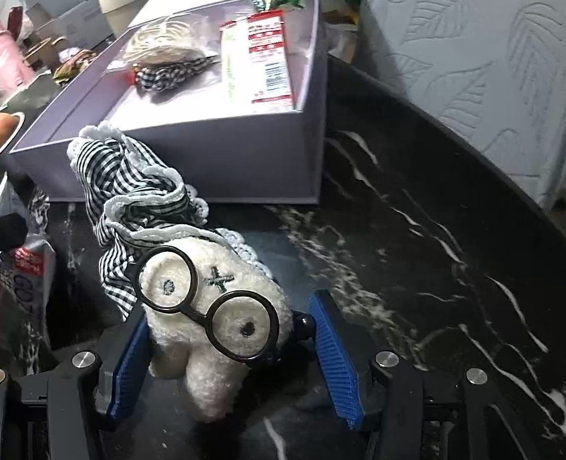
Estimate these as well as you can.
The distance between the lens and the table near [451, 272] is fourteen centimetres.
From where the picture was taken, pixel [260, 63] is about twenty-two centimetres away.
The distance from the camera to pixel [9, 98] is twenty-eight centimetres.
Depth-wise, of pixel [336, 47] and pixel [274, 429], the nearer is pixel [274, 429].
